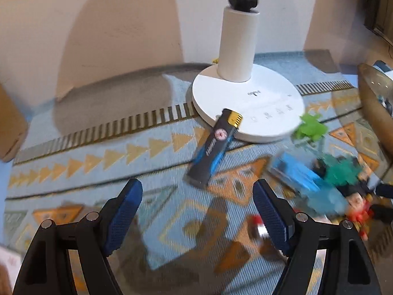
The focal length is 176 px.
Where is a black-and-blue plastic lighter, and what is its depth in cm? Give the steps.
Location: (214, 148)
Opposite edges: (193, 186), (234, 111)
Apparent span = √((234 - 193)² + (186 - 111)²) = 85 px
True span ≈ 8.4 cm
Depth = focal length × true span / apparent span = 176 × 8.4 / 85 = 17.4 cm
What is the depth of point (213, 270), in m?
0.109
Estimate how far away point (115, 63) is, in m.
0.239
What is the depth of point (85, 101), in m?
0.235
